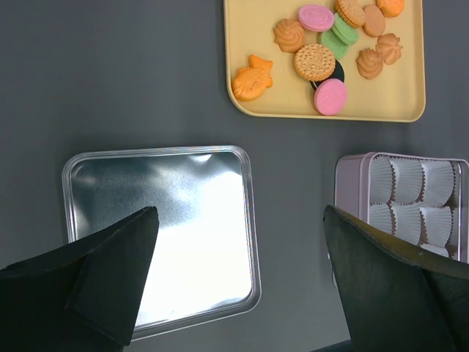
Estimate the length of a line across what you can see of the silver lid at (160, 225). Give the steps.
Real span: about 19.2 cm
Edges: (154, 148), (170, 331)
Span in the image = sqrt((170 - 154)^2 + (331 - 148)^2) = 184 px
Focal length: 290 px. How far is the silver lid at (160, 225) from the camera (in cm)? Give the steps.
Depth = focal length * real span / span in the image = 290 * 19.2 / 184 = 30.3 cm
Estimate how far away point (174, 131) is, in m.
0.30
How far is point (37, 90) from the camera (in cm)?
25.9
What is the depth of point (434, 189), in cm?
39.5
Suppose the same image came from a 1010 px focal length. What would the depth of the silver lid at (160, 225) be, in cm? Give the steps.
Depth = focal length * real span / span in the image = 1010 * 19.2 / 184 = 105.4 cm
